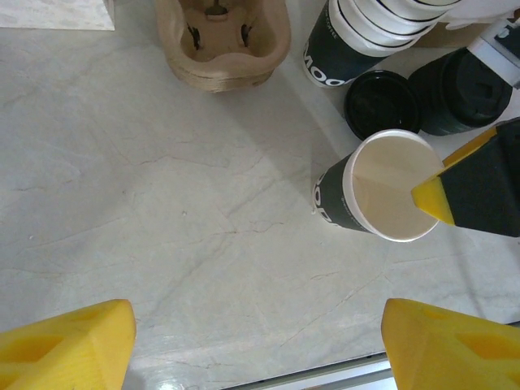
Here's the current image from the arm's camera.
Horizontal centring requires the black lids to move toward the left.
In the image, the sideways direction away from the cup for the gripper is left.
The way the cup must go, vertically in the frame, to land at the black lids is up.
